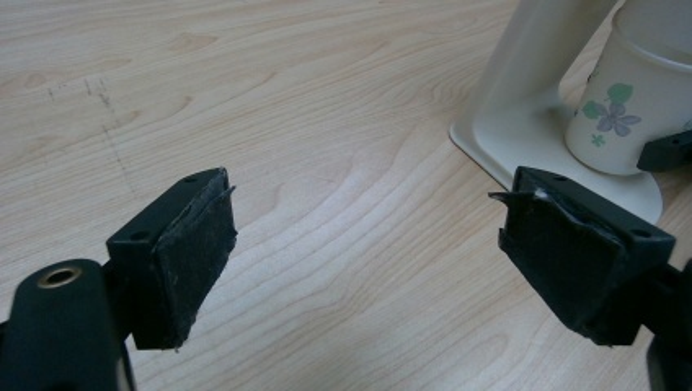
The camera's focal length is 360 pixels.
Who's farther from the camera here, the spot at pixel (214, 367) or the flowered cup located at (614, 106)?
the flowered cup located at (614, 106)

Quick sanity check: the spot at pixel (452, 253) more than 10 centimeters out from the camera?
yes

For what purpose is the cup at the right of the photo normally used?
Holding drinks

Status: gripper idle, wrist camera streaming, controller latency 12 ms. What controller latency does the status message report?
The reported controller latency is 12 ms.

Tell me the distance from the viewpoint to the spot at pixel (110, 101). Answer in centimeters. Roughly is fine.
approx. 23 centimeters

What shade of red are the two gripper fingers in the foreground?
They are black, not red.

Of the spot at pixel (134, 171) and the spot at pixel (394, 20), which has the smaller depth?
the spot at pixel (134, 171)

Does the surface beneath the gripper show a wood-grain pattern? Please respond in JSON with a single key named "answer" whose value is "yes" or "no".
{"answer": "yes"}

